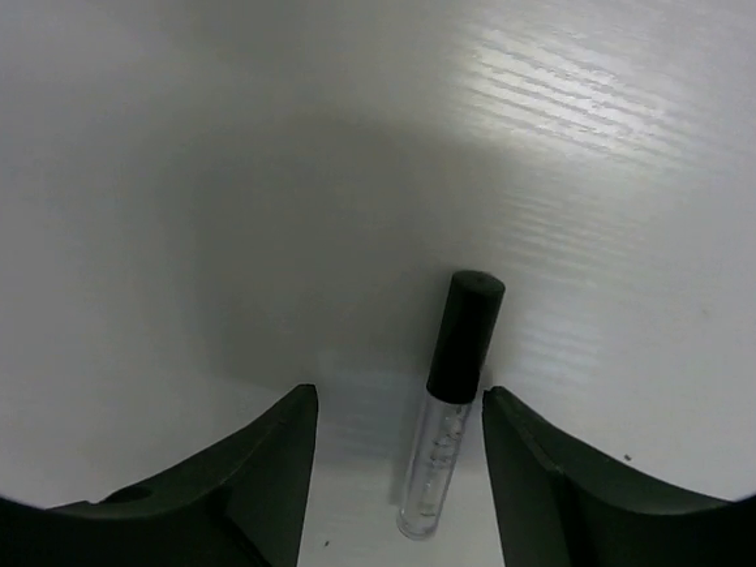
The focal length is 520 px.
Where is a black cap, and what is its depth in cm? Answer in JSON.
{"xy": [475, 293], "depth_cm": 12.6}
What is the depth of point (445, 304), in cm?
13.8
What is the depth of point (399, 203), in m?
0.125
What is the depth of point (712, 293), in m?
0.138
